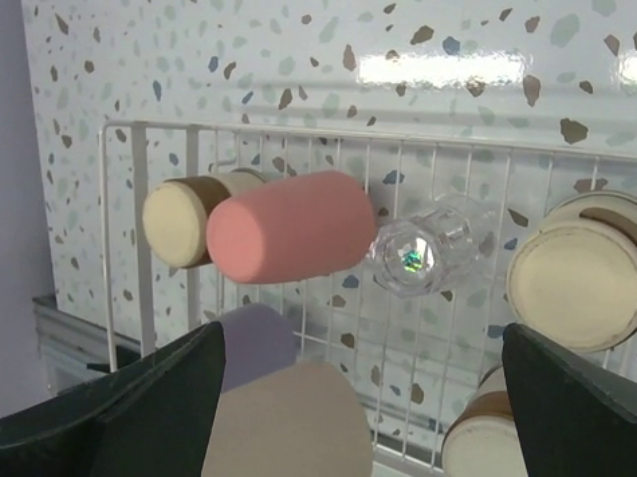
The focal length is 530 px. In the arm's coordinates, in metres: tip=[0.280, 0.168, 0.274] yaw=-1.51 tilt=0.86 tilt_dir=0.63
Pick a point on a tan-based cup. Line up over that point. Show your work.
Tan-based cup: pixel (483, 456)
Spot straight below the gripper: (509, 267)
Error right in the image ≈ -0.010 m
Error up in the image ≈ -0.107 m
Image right, in the arm's axes = (cos(yaw), sin(yaw)) = (cos(-1.51), sin(-1.51)) = (0.061, -0.998)
Image up, in the arm's axes = (-sin(yaw), cos(yaw)) = (0.998, 0.061)
Move = error right × image right + error up × image up = -0.010 × (0.061, -0.998) + (-0.107) × (0.998, 0.061) = (-0.107, 0.003) m
New position = tip + move = (0.280, 0.168) + (-0.107, 0.003) = (0.173, 0.171) m
Length of the move = √((-0.107)² + 0.003²) = 0.107 m
Lined up already (within 0.02 m)? 0.107 ≥ 0.02, so no
